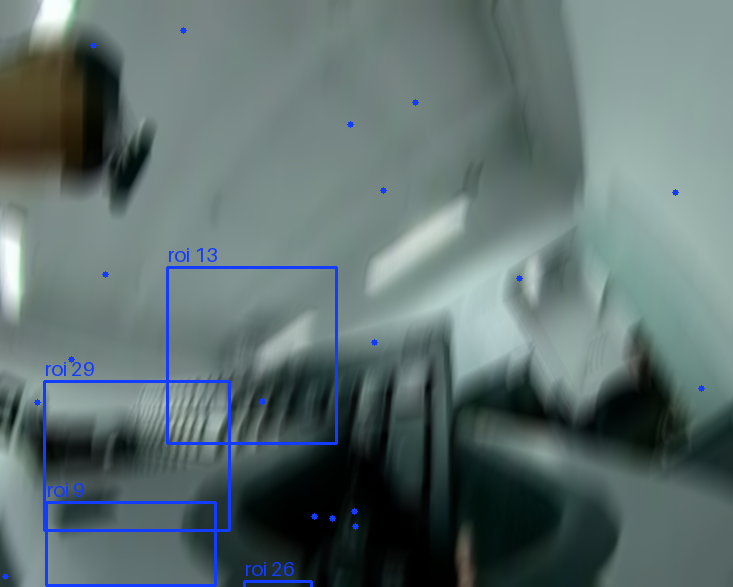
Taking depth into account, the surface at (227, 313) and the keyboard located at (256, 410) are 4.06 m apart.
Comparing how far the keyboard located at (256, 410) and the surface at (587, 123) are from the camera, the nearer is the keyboard located at (256, 410).
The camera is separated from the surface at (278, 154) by 2.25 m.
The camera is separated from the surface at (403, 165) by 2.65 m.
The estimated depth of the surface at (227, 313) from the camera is 3.73 m.
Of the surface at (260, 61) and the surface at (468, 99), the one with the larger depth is the surface at (468, 99).
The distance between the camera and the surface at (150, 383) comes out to 3.33 m.
